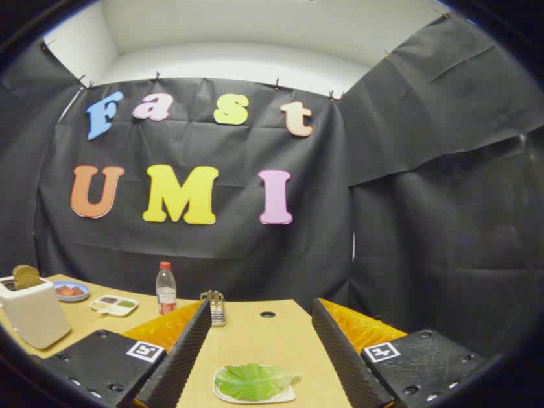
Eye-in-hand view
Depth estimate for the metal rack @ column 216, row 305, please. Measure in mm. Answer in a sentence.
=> Looking through the camera, the metal rack @ column 216, row 305 is about 533mm away.
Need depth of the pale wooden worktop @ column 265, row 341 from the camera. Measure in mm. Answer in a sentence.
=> The pale wooden worktop @ column 265, row 341 sits 441mm from the camera.
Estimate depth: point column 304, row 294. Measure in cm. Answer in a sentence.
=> The camera is separated from point column 304, row 294 by 97.4cm.
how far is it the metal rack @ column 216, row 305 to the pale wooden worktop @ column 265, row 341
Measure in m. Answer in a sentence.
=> Measured in 3D, the distance from the metal rack @ column 216, row 305 to the pale wooden worktop @ column 265, row 341 is 0.189m.
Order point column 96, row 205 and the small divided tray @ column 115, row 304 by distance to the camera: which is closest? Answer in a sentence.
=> Out of point column 96, row 205 and the small divided tray @ column 115, row 304, closest to the camera is the small divided tray @ column 115, row 304.
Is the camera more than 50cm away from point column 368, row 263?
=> Yes.
